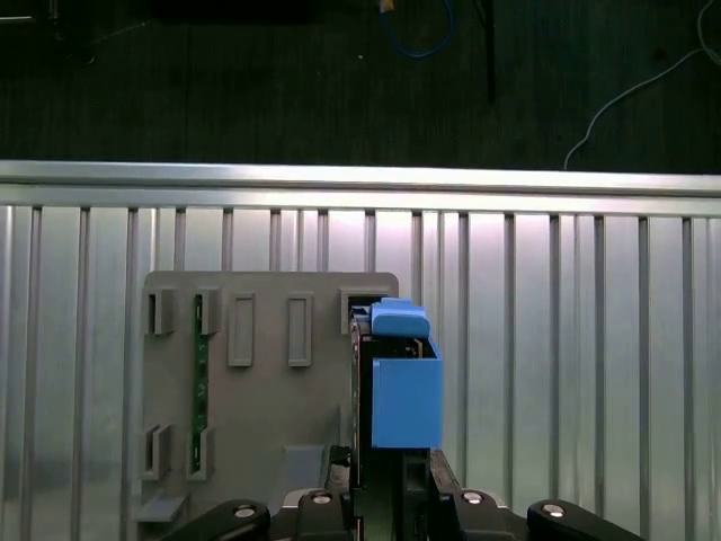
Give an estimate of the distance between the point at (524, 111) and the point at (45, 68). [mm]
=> 1300
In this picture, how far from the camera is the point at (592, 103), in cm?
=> 124.0
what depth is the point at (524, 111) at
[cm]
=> 122.9
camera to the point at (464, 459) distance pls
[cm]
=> 37.4
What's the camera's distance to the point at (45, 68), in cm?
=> 117.7
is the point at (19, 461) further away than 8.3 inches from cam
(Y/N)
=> Y
